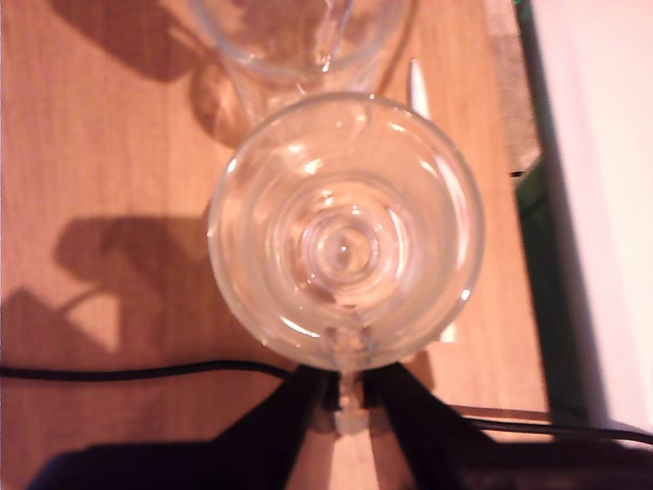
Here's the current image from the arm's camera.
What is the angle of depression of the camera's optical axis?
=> Around 77°
